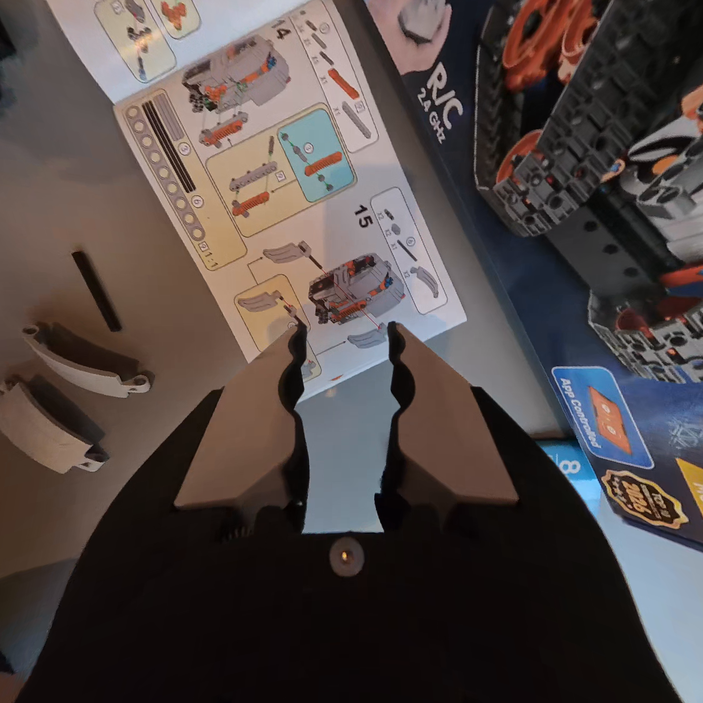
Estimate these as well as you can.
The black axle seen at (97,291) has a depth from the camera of 166 millimeters.
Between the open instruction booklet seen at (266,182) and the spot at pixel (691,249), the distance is 174 millimeters.
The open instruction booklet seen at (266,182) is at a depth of 158 millimeters.
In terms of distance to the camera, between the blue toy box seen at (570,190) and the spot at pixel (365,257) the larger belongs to the spot at pixel (365,257).
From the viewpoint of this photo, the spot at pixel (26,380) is 172 millimeters away.
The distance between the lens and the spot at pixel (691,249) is 88 millimeters.
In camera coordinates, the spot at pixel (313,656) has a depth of 40 millimeters.
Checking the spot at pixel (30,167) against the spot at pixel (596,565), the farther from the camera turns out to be the spot at pixel (30,167).
